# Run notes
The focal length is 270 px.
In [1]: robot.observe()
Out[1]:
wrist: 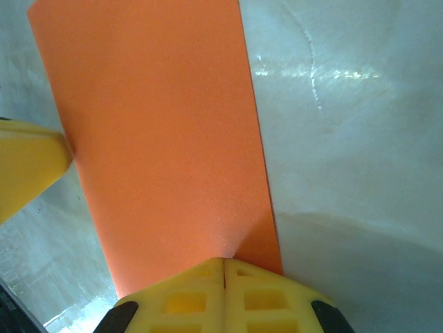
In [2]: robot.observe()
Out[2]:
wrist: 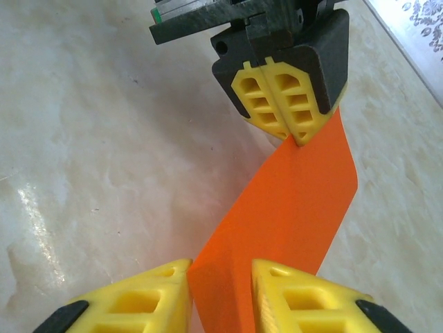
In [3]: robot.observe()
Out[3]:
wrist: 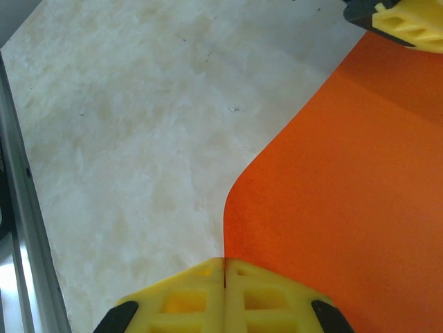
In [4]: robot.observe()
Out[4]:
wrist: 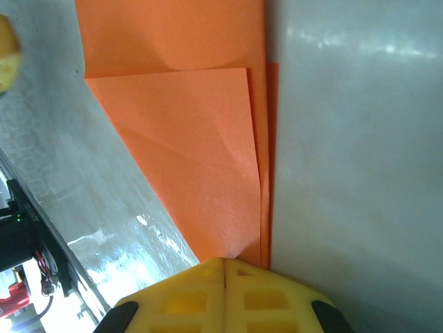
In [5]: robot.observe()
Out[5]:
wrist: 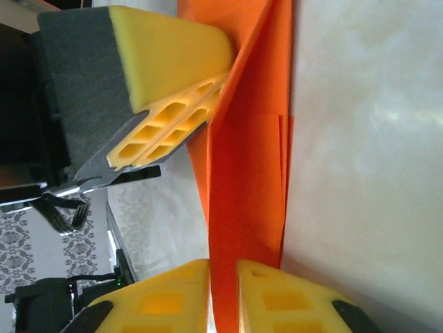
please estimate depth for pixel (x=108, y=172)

About 4.2 inches.

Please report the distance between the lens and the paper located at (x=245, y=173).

About 3.7 inches.

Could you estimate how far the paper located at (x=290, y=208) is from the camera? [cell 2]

About 5.9 inches.

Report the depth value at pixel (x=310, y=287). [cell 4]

About 2.8 inches.

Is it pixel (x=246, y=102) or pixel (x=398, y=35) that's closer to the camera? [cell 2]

Pixel (x=246, y=102).

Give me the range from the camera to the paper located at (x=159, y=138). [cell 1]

About 3.7 inches.

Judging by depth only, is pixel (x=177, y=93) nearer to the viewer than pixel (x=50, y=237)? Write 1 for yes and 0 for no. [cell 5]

1

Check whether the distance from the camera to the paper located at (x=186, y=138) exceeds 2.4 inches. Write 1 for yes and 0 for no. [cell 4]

1

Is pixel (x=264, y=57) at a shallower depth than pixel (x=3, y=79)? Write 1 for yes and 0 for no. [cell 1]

1

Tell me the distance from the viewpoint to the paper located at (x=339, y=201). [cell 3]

About 4.8 inches.

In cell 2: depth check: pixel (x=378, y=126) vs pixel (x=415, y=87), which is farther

Pixel (x=415, y=87).

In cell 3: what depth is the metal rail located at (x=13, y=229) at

About 9.7 inches.

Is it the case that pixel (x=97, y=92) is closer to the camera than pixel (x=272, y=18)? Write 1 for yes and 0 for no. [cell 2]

0

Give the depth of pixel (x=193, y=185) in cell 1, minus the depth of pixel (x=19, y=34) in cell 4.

-3.9 inches.

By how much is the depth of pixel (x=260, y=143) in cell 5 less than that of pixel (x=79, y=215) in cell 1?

2.4 inches.

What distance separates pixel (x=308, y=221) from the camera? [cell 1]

About 2.8 inches.

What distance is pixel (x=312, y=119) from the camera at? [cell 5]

About 2.9 inches.

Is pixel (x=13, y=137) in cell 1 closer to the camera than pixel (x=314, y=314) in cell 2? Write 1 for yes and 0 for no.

0

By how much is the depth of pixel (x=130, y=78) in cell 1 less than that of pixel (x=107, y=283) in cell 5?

12.3 inches.

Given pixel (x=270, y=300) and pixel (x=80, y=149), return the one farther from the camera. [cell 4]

Pixel (x=80, y=149).

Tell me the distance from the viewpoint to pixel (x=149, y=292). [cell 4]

About 2.7 inches.

